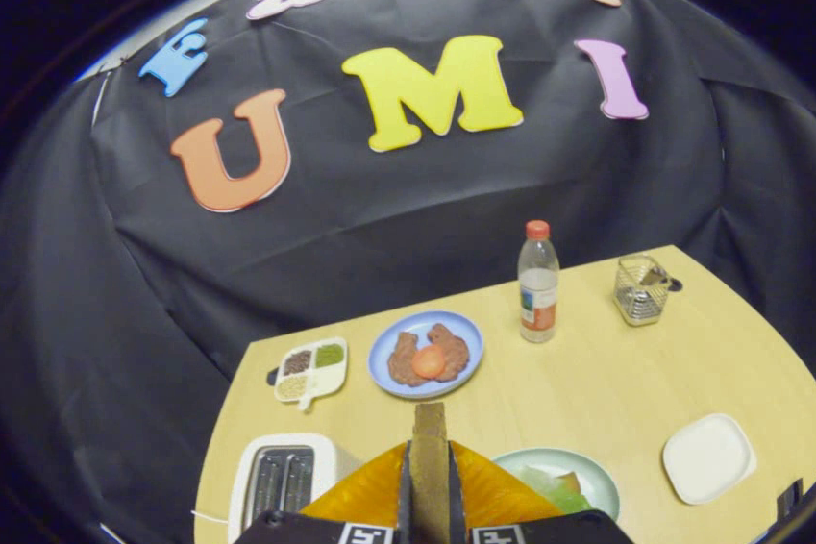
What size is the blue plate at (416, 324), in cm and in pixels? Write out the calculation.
Real span ≈ 21.3 cm
Edges: (374, 381), (478, 329)
Span in pixels = √((478 - 374)² + (381 - 329)²) = 116 px
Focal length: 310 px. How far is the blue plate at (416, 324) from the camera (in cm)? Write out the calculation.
Distance from the camera = focal length · real span / span in pixels = 310 · 21.3 / 116 = 56.9 cm
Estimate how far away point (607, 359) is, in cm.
46.0
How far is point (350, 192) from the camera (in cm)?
64.2
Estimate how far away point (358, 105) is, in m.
0.514
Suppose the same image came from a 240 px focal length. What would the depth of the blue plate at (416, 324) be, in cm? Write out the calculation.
Distance from the camera = focal length · real span / span in pixels = 240 · 21.3 / 116 = 44.1 cm
